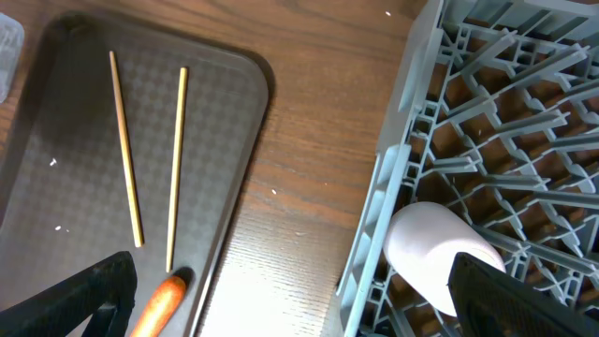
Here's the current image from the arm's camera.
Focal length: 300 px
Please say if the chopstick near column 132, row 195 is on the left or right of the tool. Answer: left
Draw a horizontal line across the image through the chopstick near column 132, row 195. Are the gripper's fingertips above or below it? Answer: below
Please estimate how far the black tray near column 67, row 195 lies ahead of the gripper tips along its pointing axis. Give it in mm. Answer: ~254 mm
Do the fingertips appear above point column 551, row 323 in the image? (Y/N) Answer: Y
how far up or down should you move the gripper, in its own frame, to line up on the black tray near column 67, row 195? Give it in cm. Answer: down by 11.7 cm
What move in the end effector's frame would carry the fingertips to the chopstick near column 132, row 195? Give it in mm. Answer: left by 200 mm / down by 111 mm / forward by 245 mm
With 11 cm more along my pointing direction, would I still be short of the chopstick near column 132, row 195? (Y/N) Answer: Y
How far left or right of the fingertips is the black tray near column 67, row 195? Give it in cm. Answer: left by 28.8 cm
